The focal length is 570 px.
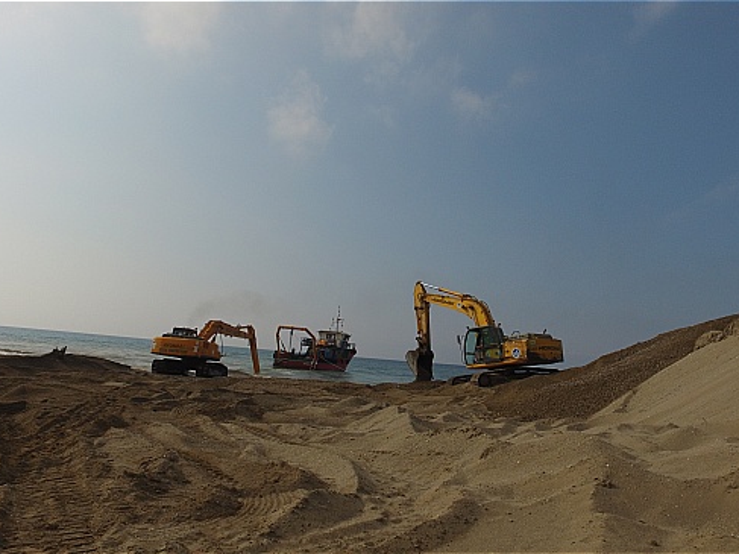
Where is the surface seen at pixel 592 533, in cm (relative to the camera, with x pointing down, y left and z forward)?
(179, -156, 392)

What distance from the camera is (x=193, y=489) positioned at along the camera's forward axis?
596cm

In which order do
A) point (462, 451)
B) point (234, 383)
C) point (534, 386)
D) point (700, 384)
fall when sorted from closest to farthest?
point (462, 451), point (700, 384), point (534, 386), point (234, 383)

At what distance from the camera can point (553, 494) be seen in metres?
5.05

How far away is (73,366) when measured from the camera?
1043 inches

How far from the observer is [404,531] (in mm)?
4506

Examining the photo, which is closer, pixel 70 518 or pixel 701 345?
pixel 70 518

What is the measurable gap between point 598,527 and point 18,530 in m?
4.44

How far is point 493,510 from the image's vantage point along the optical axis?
4.90 metres

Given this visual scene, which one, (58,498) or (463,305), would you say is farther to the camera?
(463,305)

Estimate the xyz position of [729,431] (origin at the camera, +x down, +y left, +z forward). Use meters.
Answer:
(1.88, -4.36, 6.74)

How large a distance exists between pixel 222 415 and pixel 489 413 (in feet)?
19.5

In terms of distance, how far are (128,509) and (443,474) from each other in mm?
3264

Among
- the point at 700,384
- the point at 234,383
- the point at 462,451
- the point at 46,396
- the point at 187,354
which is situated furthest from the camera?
the point at 187,354

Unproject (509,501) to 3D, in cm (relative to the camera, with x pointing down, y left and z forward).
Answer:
(204, -127, 515)

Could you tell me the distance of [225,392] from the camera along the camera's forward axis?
17.2 metres

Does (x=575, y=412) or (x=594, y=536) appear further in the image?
(x=575, y=412)

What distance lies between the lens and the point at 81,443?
8281mm

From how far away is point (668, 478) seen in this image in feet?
15.7

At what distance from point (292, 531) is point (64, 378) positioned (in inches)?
745

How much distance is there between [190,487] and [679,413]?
736cm

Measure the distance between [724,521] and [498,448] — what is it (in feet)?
9.73

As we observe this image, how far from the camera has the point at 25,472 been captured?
656cm
